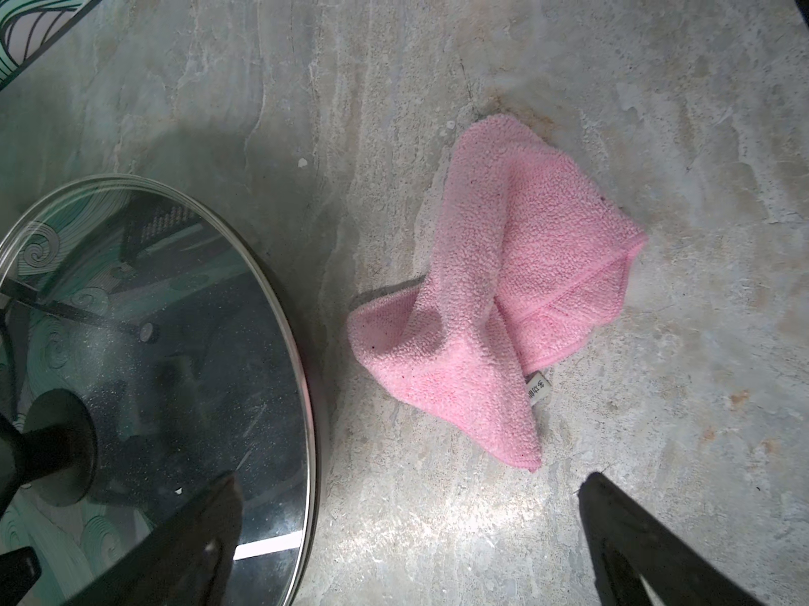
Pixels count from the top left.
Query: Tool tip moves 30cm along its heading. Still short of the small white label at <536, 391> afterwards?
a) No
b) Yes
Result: a)
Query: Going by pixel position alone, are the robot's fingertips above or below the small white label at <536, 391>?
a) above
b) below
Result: b)
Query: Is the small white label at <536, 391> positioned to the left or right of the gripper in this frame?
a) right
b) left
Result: a)
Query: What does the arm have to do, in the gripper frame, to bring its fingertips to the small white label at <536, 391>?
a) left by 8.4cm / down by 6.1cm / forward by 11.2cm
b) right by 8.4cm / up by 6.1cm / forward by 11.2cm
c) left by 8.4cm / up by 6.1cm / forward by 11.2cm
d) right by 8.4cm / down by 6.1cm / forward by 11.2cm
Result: d)
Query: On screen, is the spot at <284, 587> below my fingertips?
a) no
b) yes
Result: b)
